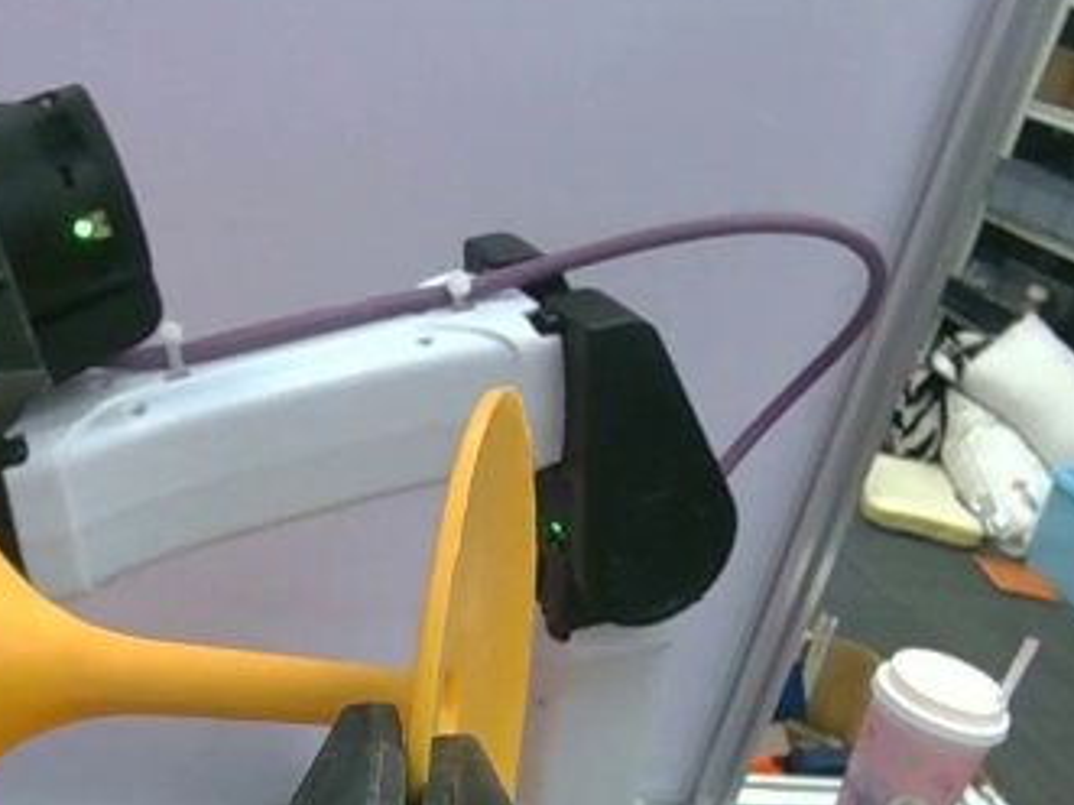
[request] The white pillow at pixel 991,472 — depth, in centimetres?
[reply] around 416.0 cm
